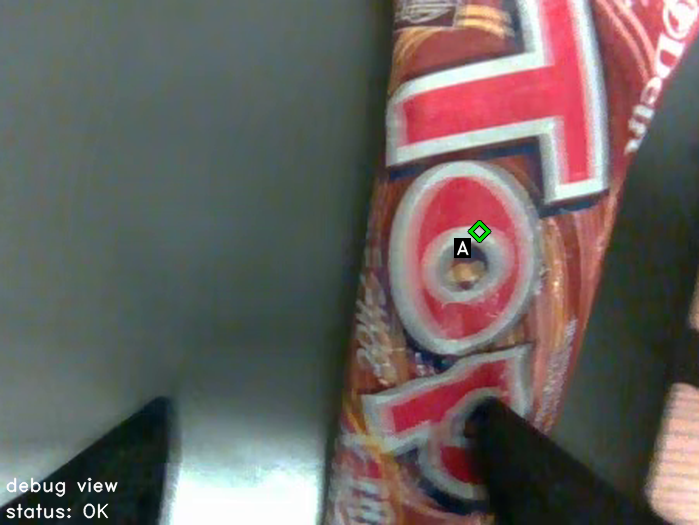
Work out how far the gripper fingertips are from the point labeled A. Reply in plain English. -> Measured at the fingertips, my distance to the point labeled A is 47 millimetres.
